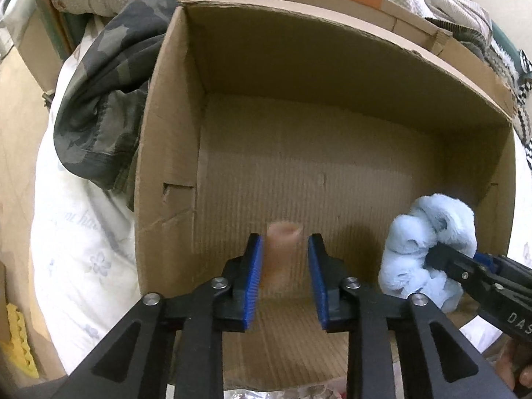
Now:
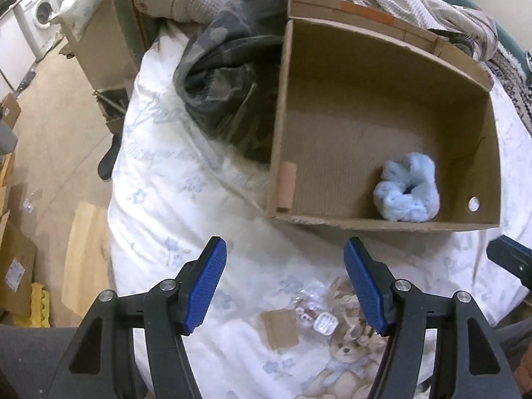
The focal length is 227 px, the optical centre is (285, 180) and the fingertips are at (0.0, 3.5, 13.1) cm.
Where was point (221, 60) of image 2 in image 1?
[117, 78]
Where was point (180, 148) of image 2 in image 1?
[83, 208]
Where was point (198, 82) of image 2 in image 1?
[89, 116]
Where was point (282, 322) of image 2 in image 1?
out of view
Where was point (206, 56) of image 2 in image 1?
[94, 77]
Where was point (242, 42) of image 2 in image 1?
[150, 44]
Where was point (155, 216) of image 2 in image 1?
[70, 298]
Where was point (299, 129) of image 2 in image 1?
[225, 181]
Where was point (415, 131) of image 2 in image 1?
[405, 169]
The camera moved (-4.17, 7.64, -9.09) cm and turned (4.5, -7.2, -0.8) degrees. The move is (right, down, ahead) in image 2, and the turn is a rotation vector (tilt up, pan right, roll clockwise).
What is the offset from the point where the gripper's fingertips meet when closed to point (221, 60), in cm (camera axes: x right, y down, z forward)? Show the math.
Match in image 1: (117, 78)
Lens distortion: too large to triangulate
Estimated depth ~ 25.0 cm
Right of the camera ~ -8.0 cm
Down from the camera ~ -15.2 cm
From the fingertips = (right, down, depth) - fingertips = (-8.0, -15.2, 25.0) - (0.0, 3.5, 13.1) = (-8.0, -18.7, 11.9) cm
Between the fingers? no
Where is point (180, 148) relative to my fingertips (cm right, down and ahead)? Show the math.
Match in image 1: (83, 208)
Lens distortion: too large to triangulate
Estimated depth ~ 25.6 cm
Right of the camera ~ -12.8 cm
Down from the camera ~ -4.0 cm
From the fingertips = (right, down, depth) - fingertips = (-12.8, -4.0, 25.6) - (0.0, 3.5, 13.1) = (-12.8, -7.5, 12.5) cm
Between the fingers? no
